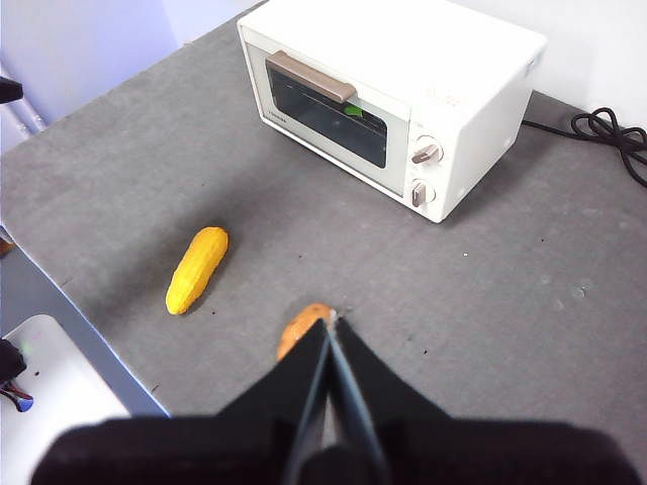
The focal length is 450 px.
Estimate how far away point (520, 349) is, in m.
0.552
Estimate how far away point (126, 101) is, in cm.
86.2
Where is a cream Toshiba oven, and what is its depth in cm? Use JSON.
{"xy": [407, 91], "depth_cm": 52.5}
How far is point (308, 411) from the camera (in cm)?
8.7
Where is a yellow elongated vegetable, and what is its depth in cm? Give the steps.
Location: (207, 248)
Edges: (171, 312), (219, 227)
Size in the image = sqrt((219 - 171)^2 + (312 - 227)^2) = 98 px
True size: about 13.1 cm
Depth = focal length * true size / size in the image = 450 * 13.1 / 98 = 60.2 cm
